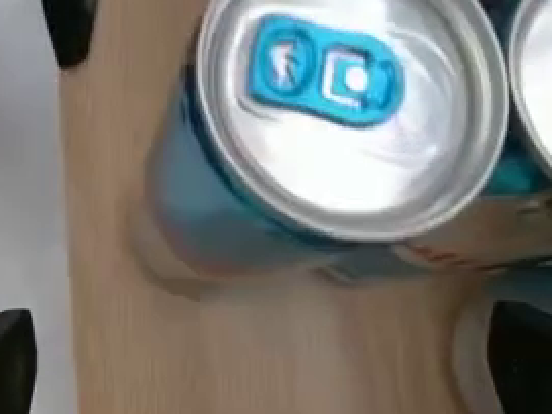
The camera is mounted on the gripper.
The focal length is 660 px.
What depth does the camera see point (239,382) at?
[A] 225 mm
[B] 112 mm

A

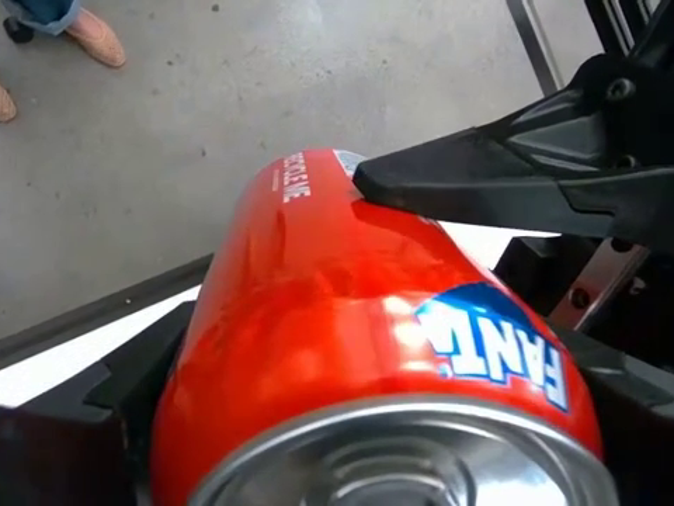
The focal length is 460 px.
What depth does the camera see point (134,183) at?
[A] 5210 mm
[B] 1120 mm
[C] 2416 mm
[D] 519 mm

B

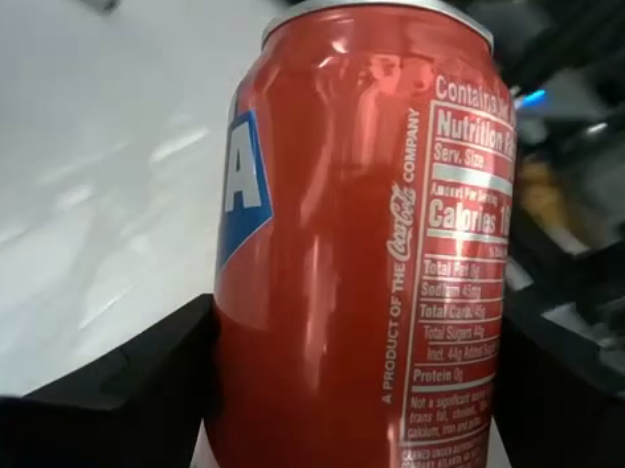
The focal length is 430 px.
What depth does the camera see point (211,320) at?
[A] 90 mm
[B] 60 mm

A

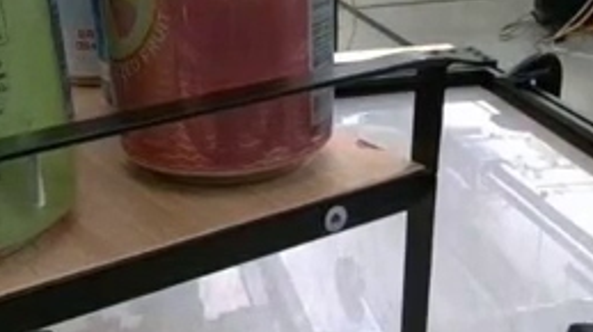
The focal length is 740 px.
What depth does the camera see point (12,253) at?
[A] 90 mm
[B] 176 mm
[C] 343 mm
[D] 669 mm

B

